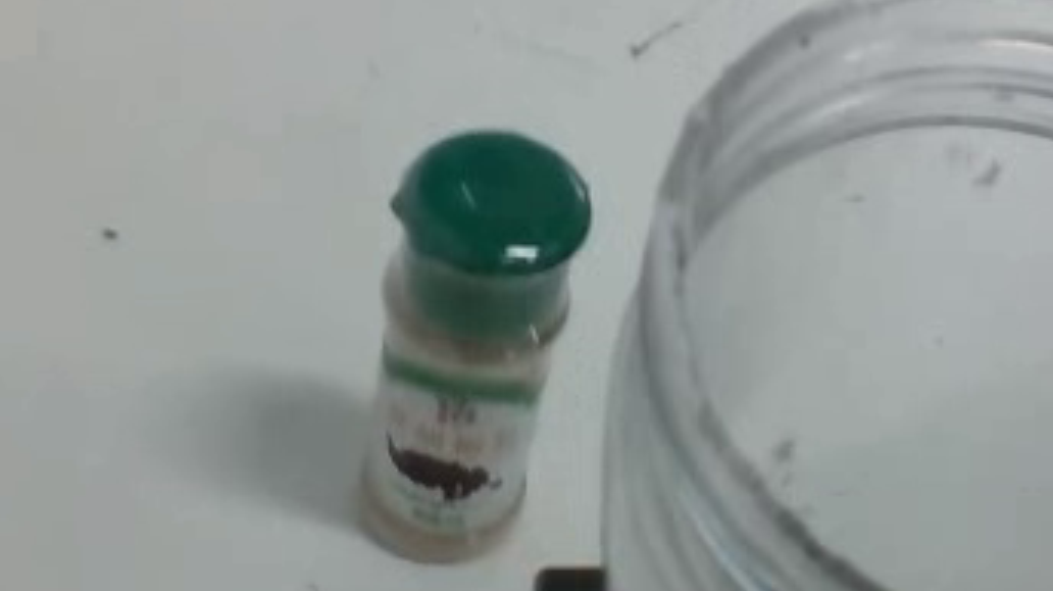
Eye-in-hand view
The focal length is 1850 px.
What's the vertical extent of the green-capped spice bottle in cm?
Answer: 10.3 centimetres.
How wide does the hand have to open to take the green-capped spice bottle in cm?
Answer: 3.2 centimetres.
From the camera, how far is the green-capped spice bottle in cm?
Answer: 34.9 centimetres.
